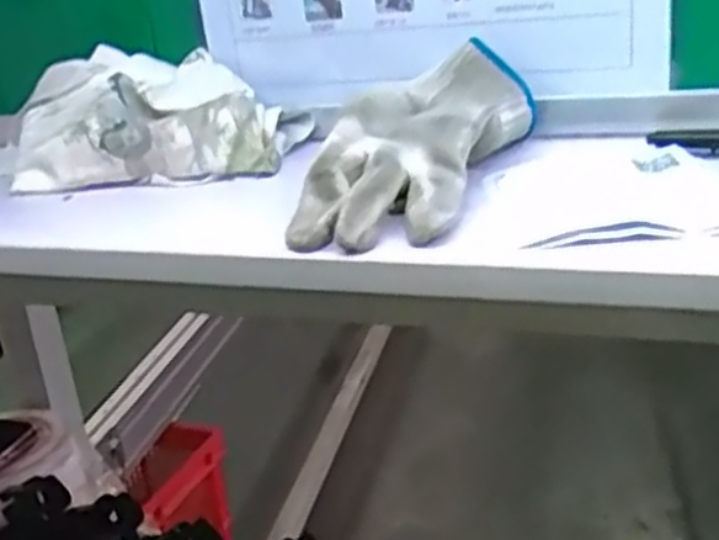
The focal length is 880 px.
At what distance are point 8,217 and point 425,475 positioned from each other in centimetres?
198.4

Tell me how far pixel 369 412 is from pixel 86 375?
4.450 feet

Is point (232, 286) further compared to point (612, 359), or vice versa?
point (612, 359)

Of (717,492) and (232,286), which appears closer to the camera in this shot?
(232,286)

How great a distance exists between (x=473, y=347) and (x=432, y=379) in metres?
0.147

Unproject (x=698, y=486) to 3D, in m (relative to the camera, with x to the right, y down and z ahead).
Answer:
(0.840, 0.535, 2.192)

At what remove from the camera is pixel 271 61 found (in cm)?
59.9

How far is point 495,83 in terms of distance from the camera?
0.509 meters

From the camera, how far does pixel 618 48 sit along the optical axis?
51.3cm

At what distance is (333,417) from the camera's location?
199.7cm

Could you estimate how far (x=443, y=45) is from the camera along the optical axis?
21.51 inches

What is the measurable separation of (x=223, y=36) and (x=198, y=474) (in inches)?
44.65

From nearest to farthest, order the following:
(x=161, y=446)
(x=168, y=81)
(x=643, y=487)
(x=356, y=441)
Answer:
(x=168, y=81) → (x=161, y=446) → (x=643, y=487) → (x=356, y=441)

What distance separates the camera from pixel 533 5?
520 mm

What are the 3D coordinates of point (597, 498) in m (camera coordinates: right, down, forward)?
(0.597, 0.572, 2.217)

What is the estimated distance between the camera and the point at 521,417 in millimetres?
2386

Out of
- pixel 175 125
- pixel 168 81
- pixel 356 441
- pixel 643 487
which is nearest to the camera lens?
pixel 175 125

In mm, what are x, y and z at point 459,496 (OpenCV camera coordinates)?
(266, 599, 2345)

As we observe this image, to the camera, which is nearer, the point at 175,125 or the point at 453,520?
the point at 175,125

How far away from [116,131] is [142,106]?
35 millimetres

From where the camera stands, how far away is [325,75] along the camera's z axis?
59.0 cm

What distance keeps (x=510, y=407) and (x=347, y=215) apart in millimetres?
2086

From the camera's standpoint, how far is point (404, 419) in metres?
2.487
